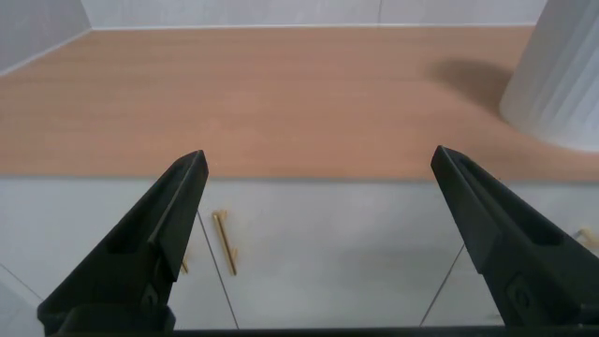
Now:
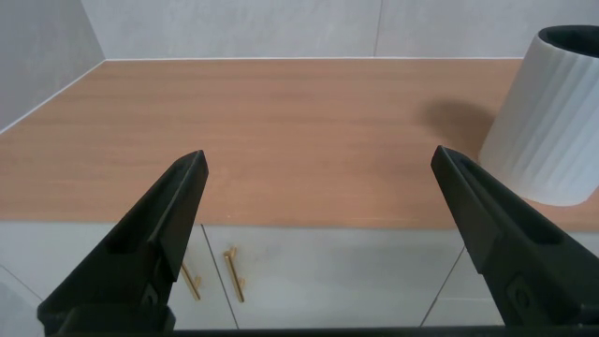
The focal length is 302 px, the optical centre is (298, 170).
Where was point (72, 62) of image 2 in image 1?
[55, 27]
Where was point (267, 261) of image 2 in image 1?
[261, 225]
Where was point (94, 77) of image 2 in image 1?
[80, 44]
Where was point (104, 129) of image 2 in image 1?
[84, 88]
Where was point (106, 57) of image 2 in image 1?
[92, 26]
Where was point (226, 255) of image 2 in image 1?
[215, 214]
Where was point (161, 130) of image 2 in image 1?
[146, 88]
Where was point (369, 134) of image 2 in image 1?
[375, 89]
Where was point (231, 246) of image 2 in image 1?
[221, 209]
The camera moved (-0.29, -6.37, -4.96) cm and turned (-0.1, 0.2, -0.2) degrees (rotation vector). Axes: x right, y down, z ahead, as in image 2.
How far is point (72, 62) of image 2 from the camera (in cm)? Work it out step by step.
Match in image 1: (55, 27)
Lens distortion: too large to triangulate
Depth by eye ≈ 70.4 cm
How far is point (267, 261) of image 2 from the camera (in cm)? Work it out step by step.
Match in image 1: (261, 225)
Lens distortion: small
Without the rotation = (261, 225) rotated by (0.1, -0.2, 0.2) degrees = (260, 224)
Disparity in y = 224 - 261 = -37 px
Pixels from centre = 224 - 170 = 54 px
Depth = (focal length * move down - pixels from centre * move ahead) / disparity = (302 * (-6.37) - 54 * (-4.96)) / (-37) = (-1923.74 - (-267.84)) / (-37) = -1655.9 / (-37) = 44.8 cm
